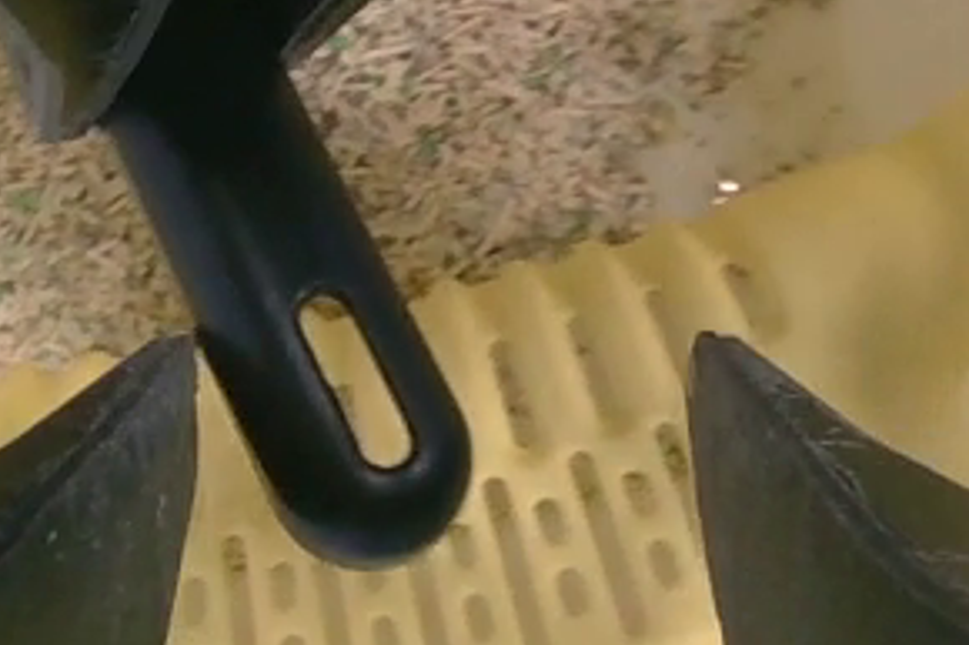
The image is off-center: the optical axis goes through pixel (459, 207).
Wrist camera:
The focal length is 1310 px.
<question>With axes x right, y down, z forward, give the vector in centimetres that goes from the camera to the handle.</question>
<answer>(-2.4, -0.3, 14.0)</answer>
